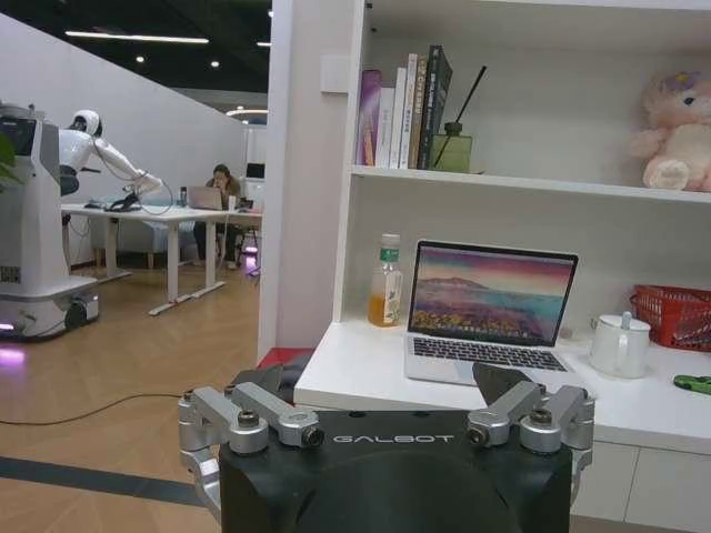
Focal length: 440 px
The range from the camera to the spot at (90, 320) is 2.98 meters.
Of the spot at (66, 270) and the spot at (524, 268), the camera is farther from the spot at (66, 270).
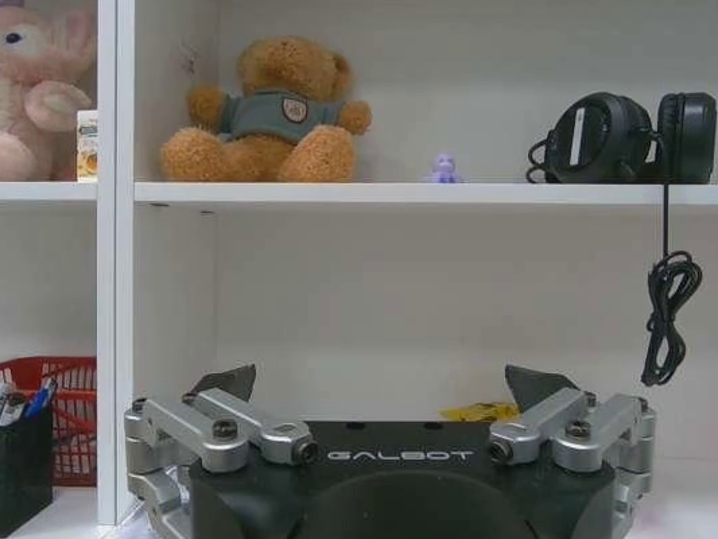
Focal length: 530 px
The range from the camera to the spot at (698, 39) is 0.69 meters.
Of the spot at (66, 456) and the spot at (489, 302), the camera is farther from the spot at (489, 302).
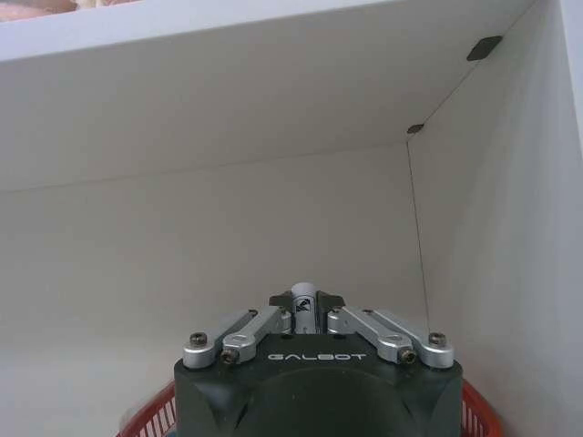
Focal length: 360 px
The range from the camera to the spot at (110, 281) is 0.37 meters.
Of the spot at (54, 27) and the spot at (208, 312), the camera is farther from the spot at (208, 312).
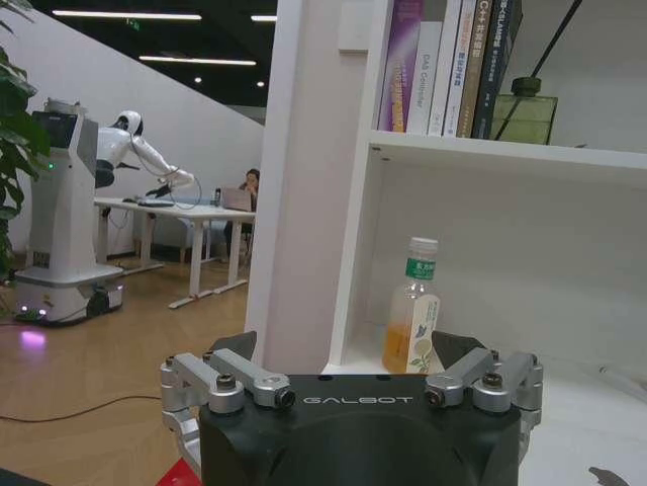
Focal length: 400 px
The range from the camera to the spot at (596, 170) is 0.53 meters.
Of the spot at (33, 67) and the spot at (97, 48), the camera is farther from the spot at (97, 48).
